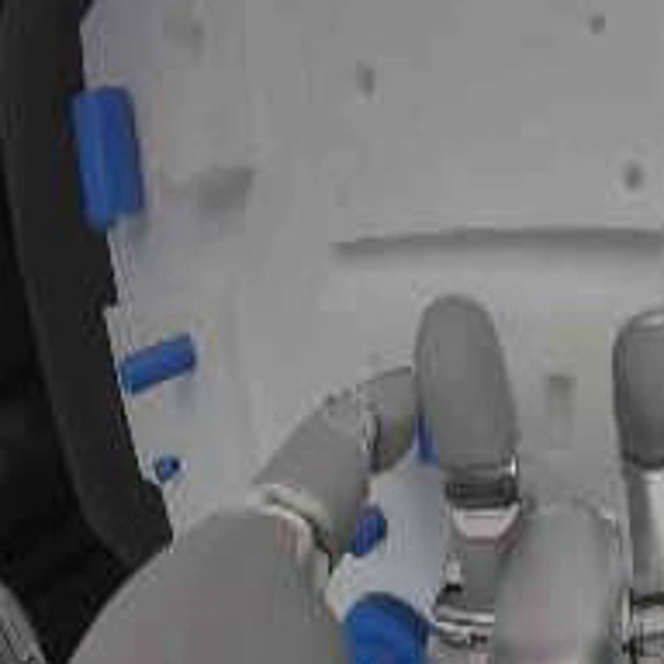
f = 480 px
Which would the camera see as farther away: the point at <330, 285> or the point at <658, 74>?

The point at <330, 285>.

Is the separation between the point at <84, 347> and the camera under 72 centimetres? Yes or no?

Yes.

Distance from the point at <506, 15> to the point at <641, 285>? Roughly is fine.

6 centimetres.

